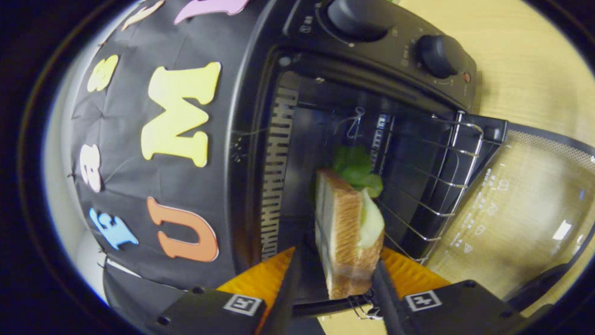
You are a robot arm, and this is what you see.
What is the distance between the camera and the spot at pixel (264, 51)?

7.4 centimeters

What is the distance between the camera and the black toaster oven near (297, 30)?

7.0 centimeters

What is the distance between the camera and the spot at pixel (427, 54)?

7.8 centimeters

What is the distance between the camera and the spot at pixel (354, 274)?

9.7 centimeters

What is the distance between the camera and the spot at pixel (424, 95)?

10.0 centimeters

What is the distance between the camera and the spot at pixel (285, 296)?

7.3 centimeters

